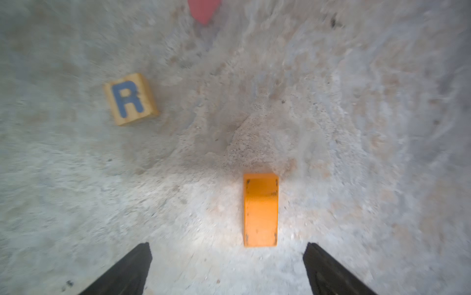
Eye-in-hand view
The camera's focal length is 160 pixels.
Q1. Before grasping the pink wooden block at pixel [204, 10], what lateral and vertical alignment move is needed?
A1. Left: 16 mm, then up: 125 mm.

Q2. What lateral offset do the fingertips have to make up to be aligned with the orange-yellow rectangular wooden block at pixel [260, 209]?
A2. Right: 29 mm.

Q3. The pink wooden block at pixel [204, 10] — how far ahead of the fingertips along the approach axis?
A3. 100 mm.

